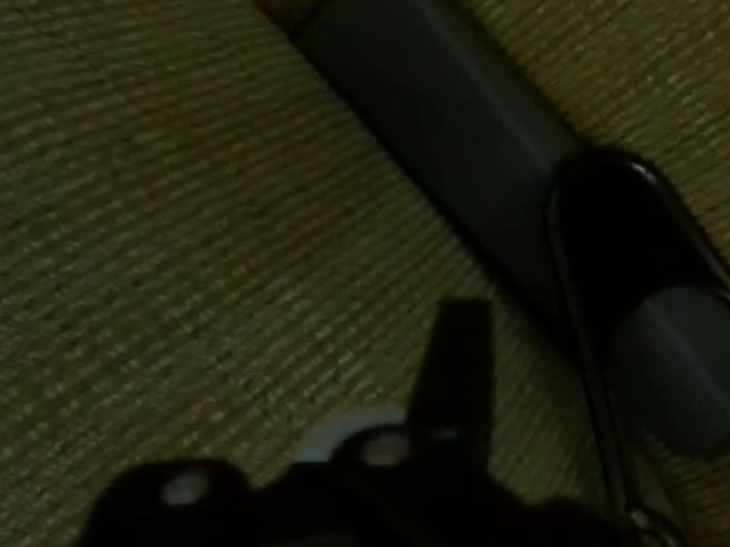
Input: Report the point-to-point distance between the point at <56, 219> and the point at <360, 484>. (in cm) Answer in JSON.
Output: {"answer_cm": 14.5}
Input: Does the camera see the point at <56, 219> at a greater distance than the point at <189, 105>? Answer in JSON.
Output: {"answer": false}
Input: Between the point at <508, 265> and the point at <189, 105>, what's the distance? (in cm) Answer in JSON.
Output: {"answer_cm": 9.9}
Input: what depth is the point at <508, 265> at
(in cm) Answer in JSON.
Output: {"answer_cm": 32.0}
Input: Between the point at <52, 100> and the point at <360, 484>, which is further from where the shot was taken? Answer in JSON.
Output: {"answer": "point at <52, 100>"}
Input: Calculate the distance from the point at <52, 100> to the point at <700, 457>. (in cm) Answer in JSON.
Output: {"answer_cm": 20.1}
Input: Give me the depth of the point at <281, 35>. (in cm) Answer in JSON.
Output: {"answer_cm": 33.2}
Input: Checking: how far is the point at <700, 457> from my camera right now? (in cm) Answer in JSON.
Output: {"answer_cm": 32.1}
